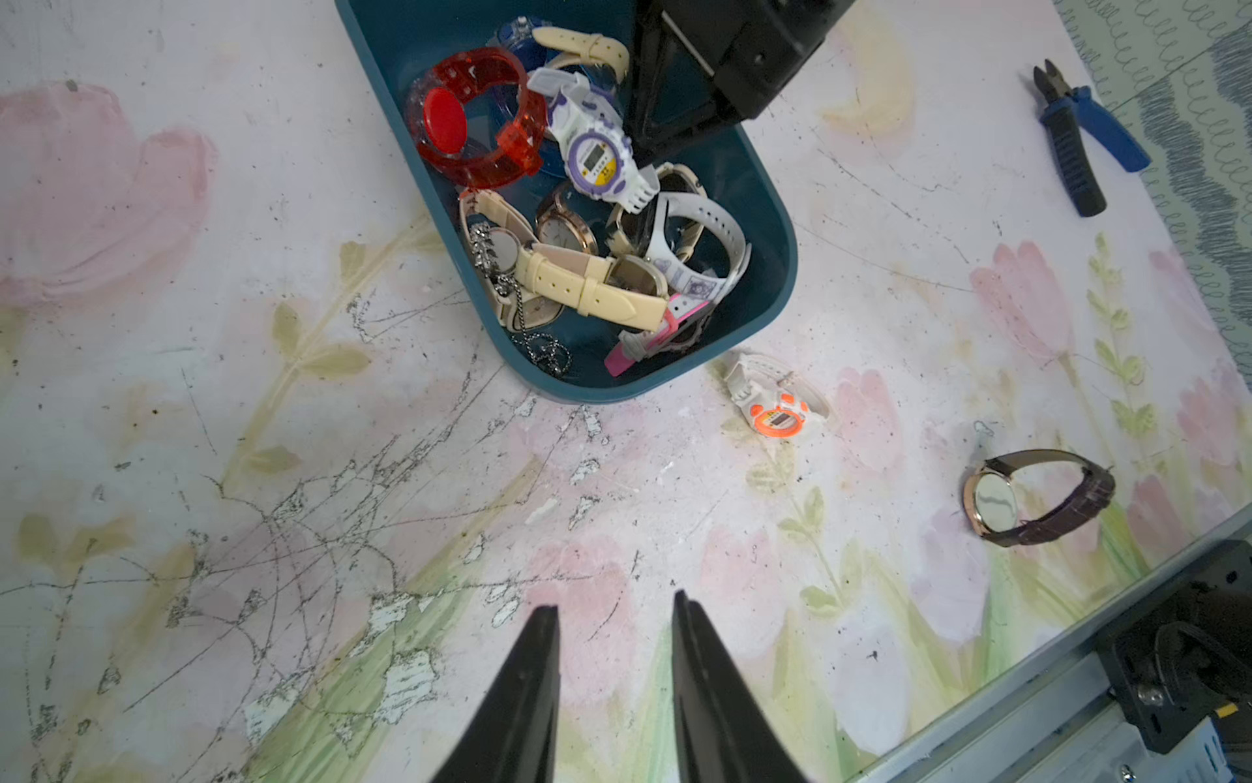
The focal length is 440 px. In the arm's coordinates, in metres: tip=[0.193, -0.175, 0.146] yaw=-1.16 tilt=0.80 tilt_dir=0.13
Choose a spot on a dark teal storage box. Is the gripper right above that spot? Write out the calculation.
Dark teal storage box: at (406, 34)
Going straight down, the gripper lands at: (544, 568)
Gap right in the image: about -0.090 m
Gap up in the image: about 0.262 m
Image right, in the arm's axes = (cos(yaw), sin(yaw)) = (cos(-1.16), sin(-1.16)) = (0.399, -0.917)
Image up, in the arm's axes = (-sin(yaw), cos(yaw)) = (0.917, 0.399)
Move = gap right * image right + gap up * image up = -0.090 * (0.399, -0.917) + 0.262 * (0.917, 0.399) = (0.204, 0.187) m
Goal = tip + move = (0.193, -0.175) + (0.204, 0.187) = (0.397, 0.012) m
Distance to move = sqrt(0.204^2 + 0.187^2) = 0.277 m
Lined up (within 0.02 m)? 0.277 >= 0.02, so no
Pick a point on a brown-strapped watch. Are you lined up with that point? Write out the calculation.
Brown-strapped watch: at (988, 496)
Going straight down, the gripper lands at: (544, 568)
Gap right in the image: about 0.308 m
Gap up in the image: about 0.036 m
Image right, in the arm's axes = (cos(yaw), sin(yaw)) = (cos(-1.16), sin(-1.16)) = (0.399, -0.917)
Image up, in the arm's axes = (-sin(yaw), cos(yaw)) = (0.917, 0.399)
Move = gap right * image right + gap up * image up = 0.308 * (0.399, -0.917) + 0.036 * (0.917, 0.399) = (0.156, -0.268) m
Goal = tip + move = (0.193, -0.175) + (0.156, -0.268) = (0.349, -0.443) m
Distance to move = sqrt(0.156^2 + (-0.268)^2) = 0.310 m
Lined up (within 0.02 m)? 0.310 >= 0.02, so no
